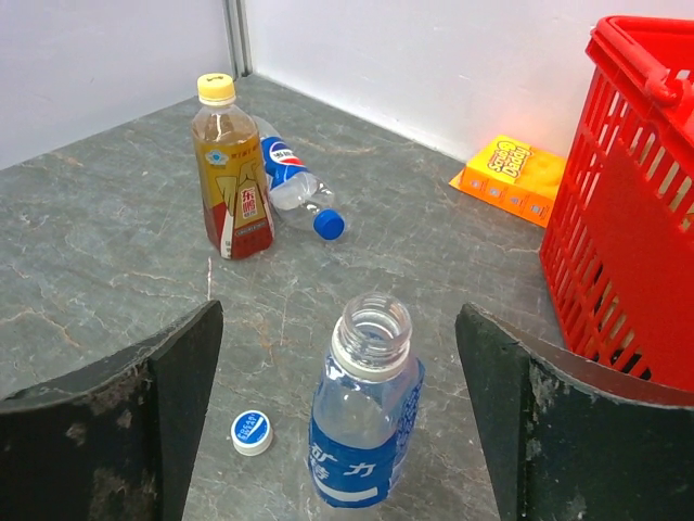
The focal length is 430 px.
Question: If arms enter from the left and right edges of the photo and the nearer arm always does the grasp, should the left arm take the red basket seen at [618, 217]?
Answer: no

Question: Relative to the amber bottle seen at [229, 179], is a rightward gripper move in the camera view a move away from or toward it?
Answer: away from

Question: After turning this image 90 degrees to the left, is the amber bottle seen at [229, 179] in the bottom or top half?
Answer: bottom

